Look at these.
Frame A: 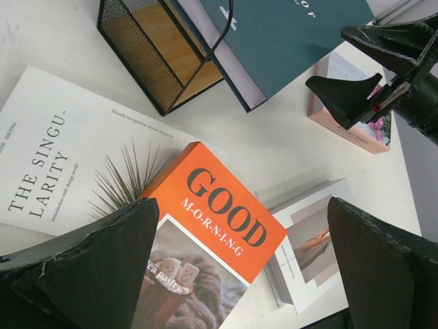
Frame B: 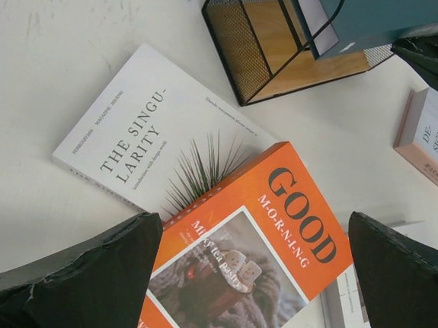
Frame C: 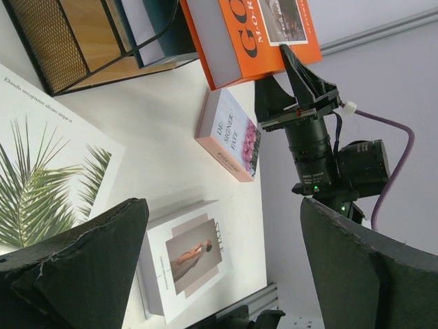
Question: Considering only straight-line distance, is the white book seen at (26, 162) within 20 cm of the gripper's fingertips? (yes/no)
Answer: No

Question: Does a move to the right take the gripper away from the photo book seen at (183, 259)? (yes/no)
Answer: Yes

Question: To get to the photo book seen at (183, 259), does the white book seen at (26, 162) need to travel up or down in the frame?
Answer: down

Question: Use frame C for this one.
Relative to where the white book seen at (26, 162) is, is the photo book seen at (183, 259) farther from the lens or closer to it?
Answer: farther

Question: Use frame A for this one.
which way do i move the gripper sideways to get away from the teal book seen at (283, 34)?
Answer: left

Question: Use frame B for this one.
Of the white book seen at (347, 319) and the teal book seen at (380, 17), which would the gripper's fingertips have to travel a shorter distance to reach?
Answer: teal book

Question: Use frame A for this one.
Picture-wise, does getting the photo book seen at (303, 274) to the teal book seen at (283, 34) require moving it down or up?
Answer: up

